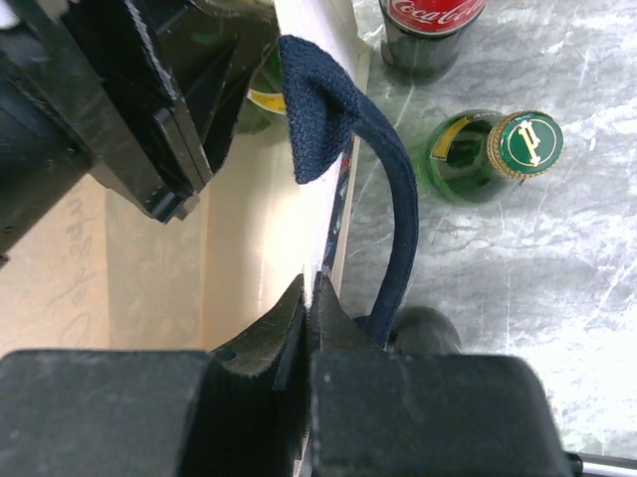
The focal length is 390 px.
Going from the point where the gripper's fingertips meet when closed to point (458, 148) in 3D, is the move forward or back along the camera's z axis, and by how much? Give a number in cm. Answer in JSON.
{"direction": "forward", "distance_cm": 7.1}

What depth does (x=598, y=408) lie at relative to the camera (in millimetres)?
349

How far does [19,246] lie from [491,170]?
228 mm

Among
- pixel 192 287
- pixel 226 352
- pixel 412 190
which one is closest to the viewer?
pixel 226 352

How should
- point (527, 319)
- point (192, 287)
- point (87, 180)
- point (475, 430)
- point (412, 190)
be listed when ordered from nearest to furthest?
point (475, 430)
point (412, 190)
point (87, 180)
point (527, 319)
point (192, 287)

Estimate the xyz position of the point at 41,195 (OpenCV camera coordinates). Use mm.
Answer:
(-71, -10, 96)

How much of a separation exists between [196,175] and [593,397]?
39.4cm

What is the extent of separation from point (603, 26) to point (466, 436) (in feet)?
1.300

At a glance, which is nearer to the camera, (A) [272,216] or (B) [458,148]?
(B) [458,148]

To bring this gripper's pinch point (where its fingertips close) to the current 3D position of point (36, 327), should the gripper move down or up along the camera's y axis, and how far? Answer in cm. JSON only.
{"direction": "down", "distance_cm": 2.9}

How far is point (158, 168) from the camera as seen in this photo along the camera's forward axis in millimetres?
131

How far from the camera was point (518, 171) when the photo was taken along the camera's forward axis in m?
0.163

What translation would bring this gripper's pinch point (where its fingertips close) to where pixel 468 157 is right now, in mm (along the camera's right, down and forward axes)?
(82, -61, 61)

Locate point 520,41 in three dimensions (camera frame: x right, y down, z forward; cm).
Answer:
(16.1, -16.2, 32.1)

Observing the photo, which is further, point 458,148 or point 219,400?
point 458,148

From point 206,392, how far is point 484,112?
0.230 metres

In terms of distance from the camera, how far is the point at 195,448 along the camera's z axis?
3.3 centimetres

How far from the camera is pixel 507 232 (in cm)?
34.2

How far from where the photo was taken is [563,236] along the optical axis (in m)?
0.335

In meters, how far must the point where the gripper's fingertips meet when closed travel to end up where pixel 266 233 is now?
0.233

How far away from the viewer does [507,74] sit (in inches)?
12.82

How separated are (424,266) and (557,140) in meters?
0.211

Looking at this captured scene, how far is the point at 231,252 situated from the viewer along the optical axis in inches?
15.09

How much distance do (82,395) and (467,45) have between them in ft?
1.218

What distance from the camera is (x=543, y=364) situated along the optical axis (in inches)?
13.86

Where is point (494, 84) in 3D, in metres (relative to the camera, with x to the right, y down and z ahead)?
(0.142, -0.128, 0.329)

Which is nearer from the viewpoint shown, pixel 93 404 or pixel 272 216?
pixel 93 404
